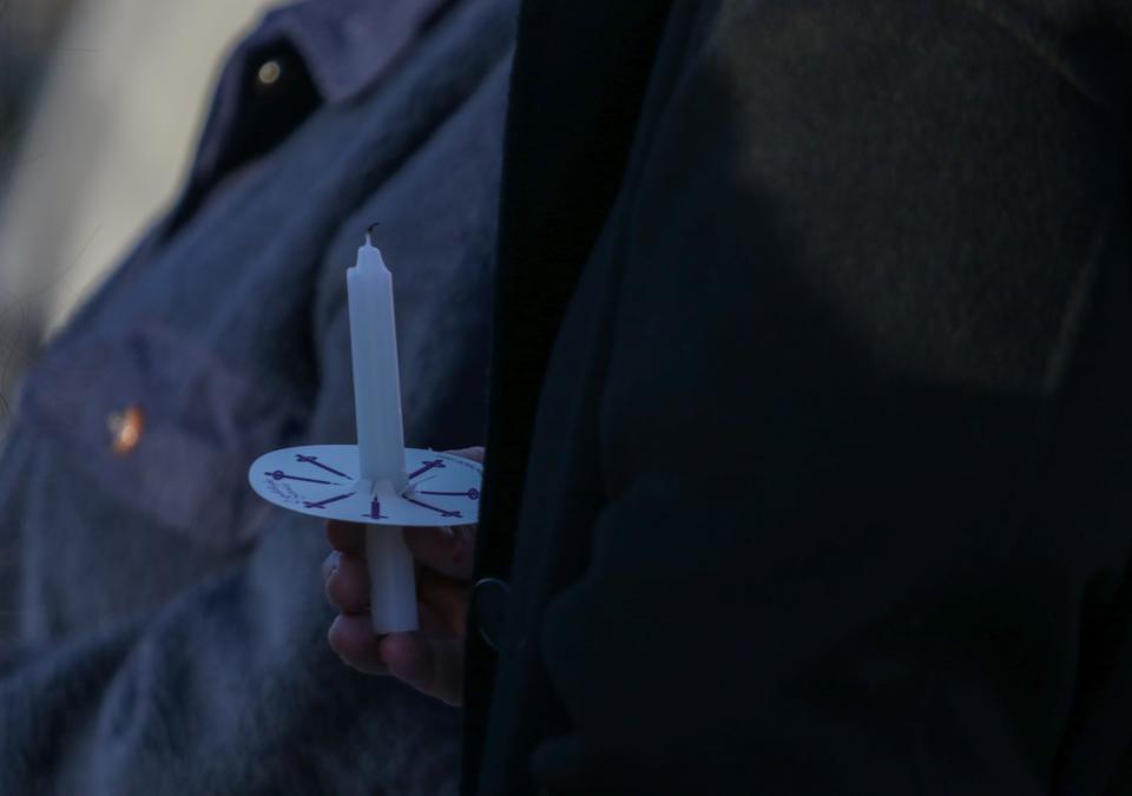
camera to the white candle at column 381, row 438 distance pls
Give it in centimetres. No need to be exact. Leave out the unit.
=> 61
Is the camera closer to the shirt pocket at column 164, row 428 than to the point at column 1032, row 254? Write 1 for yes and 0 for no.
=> 0
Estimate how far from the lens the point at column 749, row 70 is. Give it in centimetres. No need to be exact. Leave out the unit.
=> 52
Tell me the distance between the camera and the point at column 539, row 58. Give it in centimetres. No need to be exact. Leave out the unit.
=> 58
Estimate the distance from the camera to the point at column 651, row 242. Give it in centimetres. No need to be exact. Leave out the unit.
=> 53
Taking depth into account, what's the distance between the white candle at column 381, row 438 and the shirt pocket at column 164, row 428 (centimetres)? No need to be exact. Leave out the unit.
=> 36
